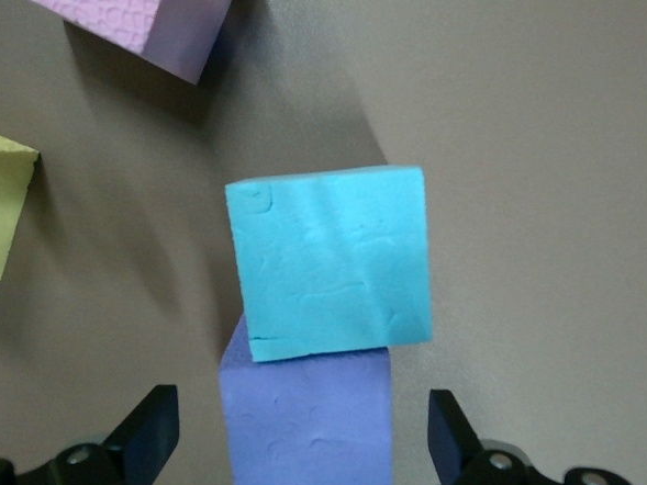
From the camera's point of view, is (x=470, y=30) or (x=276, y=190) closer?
(x=276, y=190)

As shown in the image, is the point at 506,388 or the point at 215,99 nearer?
the point at 215,99

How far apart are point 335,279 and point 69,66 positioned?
5.67 inches

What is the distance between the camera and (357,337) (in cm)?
13.8

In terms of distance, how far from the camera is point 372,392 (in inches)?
5.74

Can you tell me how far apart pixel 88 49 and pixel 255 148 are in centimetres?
7.8

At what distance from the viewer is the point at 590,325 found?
8.02 inches

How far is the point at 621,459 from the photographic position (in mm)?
218

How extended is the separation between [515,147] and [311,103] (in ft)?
0.302

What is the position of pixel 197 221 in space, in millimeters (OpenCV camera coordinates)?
(-56, -9, 190)

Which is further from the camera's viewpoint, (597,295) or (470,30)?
(597,295)

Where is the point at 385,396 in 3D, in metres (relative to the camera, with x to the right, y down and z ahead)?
(0.021, 0.054, 0.146)

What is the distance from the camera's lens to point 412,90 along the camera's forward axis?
0.596 ft

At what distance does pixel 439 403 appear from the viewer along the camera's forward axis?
0.448ft

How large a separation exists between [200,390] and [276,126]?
0.425 feet

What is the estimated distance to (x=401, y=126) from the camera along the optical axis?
0.184 meters

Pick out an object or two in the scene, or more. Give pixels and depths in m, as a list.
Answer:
- pink block (130, 20): 0.118 m
- purple block (305, 423): 0.147 m
- light blue block (328, 262): 0.134 m

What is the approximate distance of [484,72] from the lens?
18.1 cm
